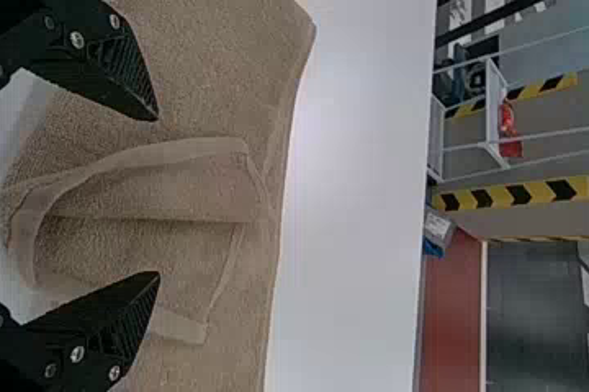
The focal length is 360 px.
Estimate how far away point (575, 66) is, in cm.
190.7
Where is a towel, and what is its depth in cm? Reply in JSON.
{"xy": [134, 196], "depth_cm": 23.8}
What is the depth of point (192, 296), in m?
0.264
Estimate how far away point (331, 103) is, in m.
0.426
